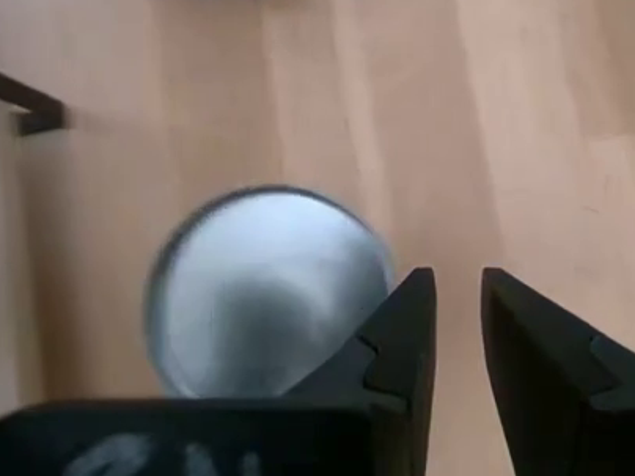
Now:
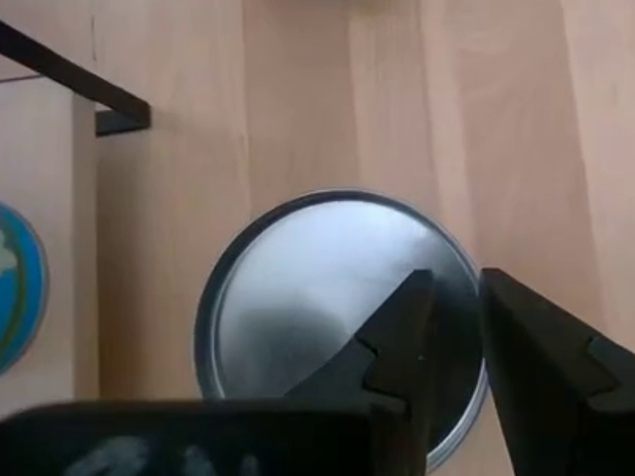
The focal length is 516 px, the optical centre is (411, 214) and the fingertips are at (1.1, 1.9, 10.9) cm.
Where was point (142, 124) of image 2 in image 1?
[57, 124]
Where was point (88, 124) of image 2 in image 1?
[6, 129]
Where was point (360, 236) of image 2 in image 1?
[289, 227]
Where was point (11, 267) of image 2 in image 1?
out of view
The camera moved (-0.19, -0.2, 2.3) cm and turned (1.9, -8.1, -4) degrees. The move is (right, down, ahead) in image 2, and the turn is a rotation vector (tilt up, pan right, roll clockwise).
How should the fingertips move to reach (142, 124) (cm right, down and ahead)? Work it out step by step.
Same point in image 1: (57, 124)
Lens distortion: small
Without the rotation = (57, 124) rotated by (-1.9, 8.1, 4) degrees = (163, 128)
Disparity in x = 163 - 142 = 21 px
Pixels from centre = 163 - 411 = -248 px
Depth = (focal length * move right - pixels from centre * move ahead) / disparity = (516 * (-0.19) - (-248) * 2.3) / 21 = (-98.04 - (-570.4)) / 21 = 472.36 / 21 = 22.5 cm
Right of the camera = (x - centre x) * depth / focal length = (142 - 411) * 22.5 / 516 = -11.7 cm
Down from the camera = (y - centre y) * depth / focal length = (124 - 214) * 22.5 / 516 = -3.9 cm
Offset = (right, down, depth) - fingertips = (-11.7, -3.9, 22.5) - (1.1, 1.9, 10.9) = (-12.8, -5.8, 11.6) cm
Between the fingers? no
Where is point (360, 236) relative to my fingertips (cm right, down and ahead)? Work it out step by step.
Same point in image 1: (289, 227)
Lens distortion: small
Without the rotation = (289, 227) rotated by (-1.9, 8.1, 4) degrees = (363, 238)
Disparity in x = 363 - 360 = 3 px, too small to triangulate
Depth ~ 11.8 cm
Right of the camera = (x - centre x) * depth / focal length = (360 - 411) * 11.8 / 516 = -1.2 cm
Down from the camera = (y - centre y) * depth / focal length = (236 - 214) * 11.8 / 516 = 0.5 cm
Offset = (right, down, depth) - fingertips = (-1.2, 0.5, 11.8) - (1.1, 1.9, 10.9) = (-2.3, -1.4, 0.9) cm
Between the fingers? maybe
